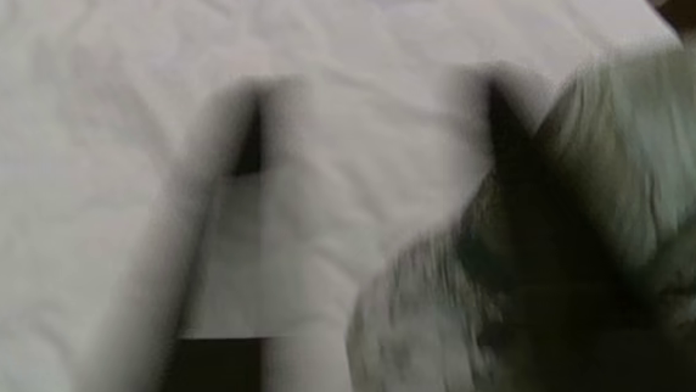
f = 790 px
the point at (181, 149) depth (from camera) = 24.8 in
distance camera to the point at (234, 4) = 28.1 in
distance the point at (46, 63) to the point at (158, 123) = 4.3 in
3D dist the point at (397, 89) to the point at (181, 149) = 7.9 in
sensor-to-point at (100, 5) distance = 26.8 in
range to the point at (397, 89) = 27.7 in
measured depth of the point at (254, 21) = 27.8 in
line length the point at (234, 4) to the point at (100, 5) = 4.7 in
